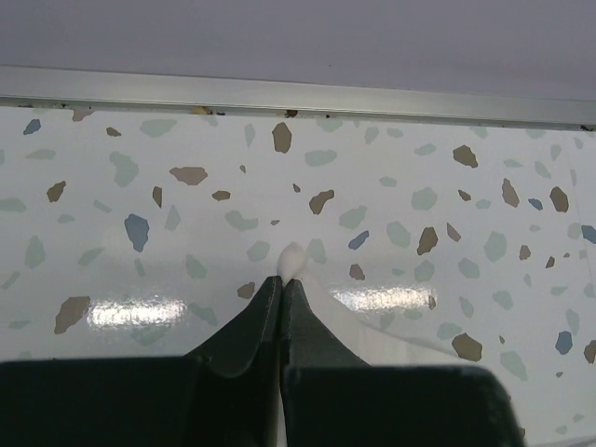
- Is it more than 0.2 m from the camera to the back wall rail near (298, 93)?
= yes
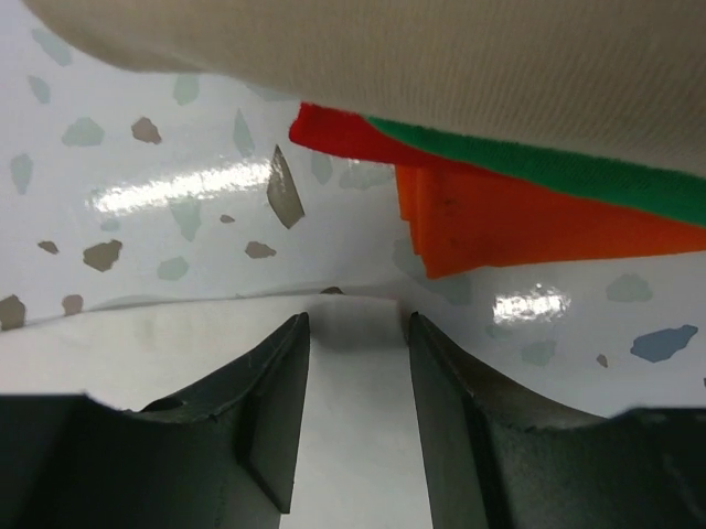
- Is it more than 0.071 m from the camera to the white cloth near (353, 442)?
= yes
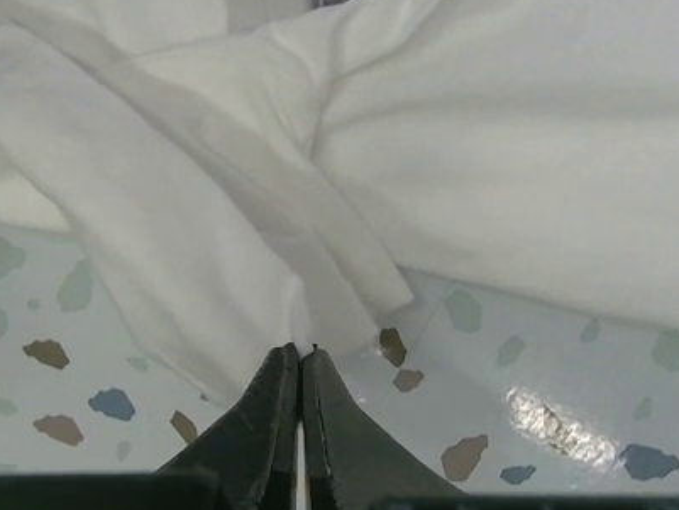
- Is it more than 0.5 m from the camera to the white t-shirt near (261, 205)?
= no
